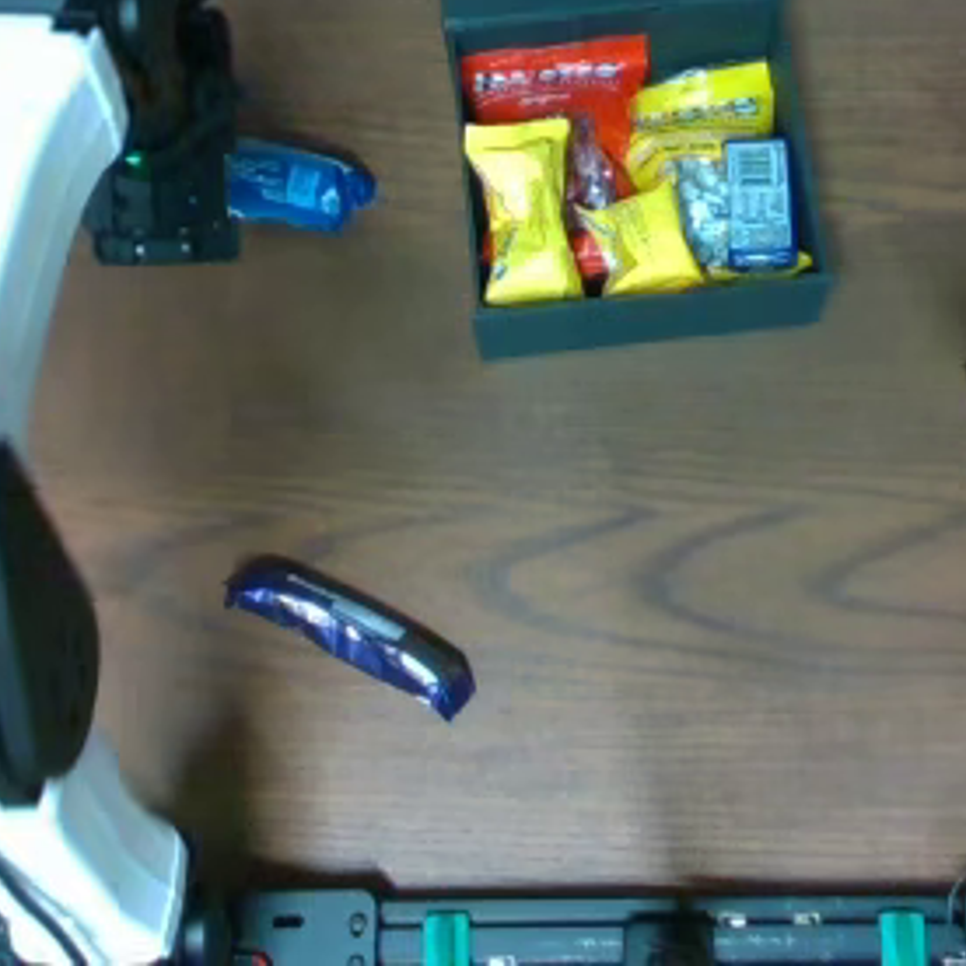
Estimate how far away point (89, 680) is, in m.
0.524
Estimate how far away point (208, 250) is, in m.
0.775
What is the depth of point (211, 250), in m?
0.775
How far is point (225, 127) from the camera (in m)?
0.762
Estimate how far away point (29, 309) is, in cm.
51.9
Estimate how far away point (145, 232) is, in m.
0.768
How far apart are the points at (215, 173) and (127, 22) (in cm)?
17.2
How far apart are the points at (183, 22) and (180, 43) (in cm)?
1.0
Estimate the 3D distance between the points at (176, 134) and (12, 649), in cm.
31.0
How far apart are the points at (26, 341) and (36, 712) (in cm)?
11.9
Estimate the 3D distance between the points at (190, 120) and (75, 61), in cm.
16.7
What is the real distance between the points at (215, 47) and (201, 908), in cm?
39.4
